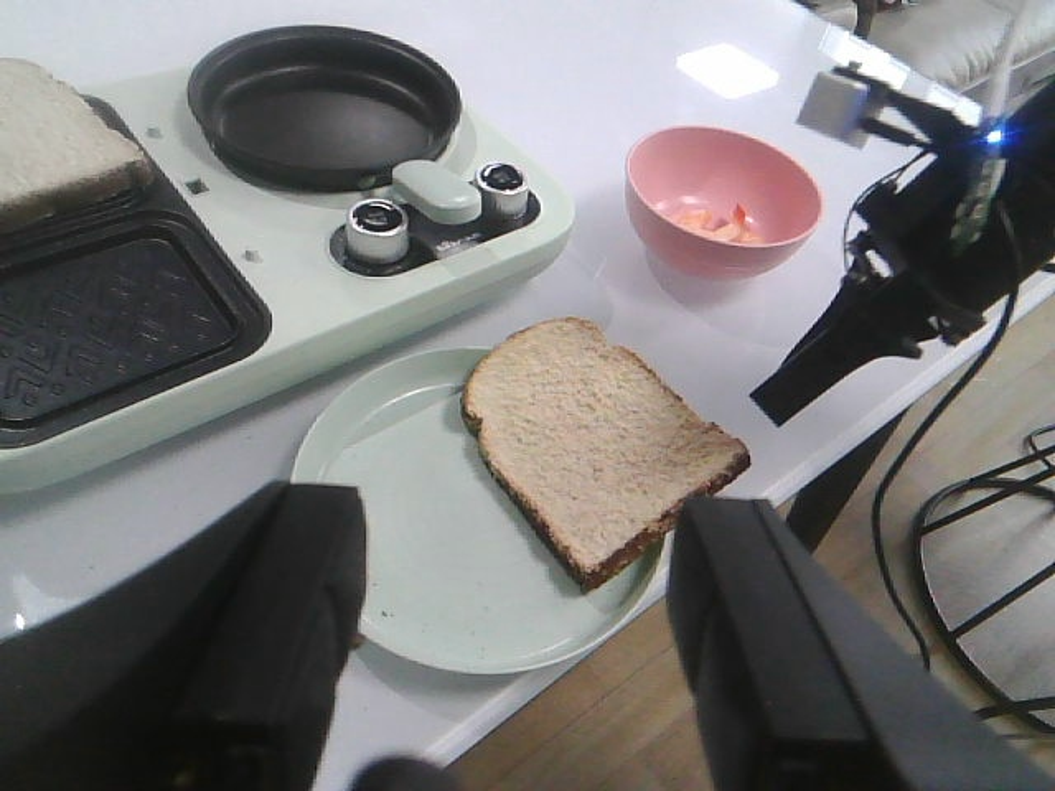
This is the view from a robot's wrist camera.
Can you estimate how wide the pink bowl actually is in centimeters? Leave out the unit. 13.6
How much distance separates the camera from the pink bowl in centimeters? Leave out the unit. 59.5
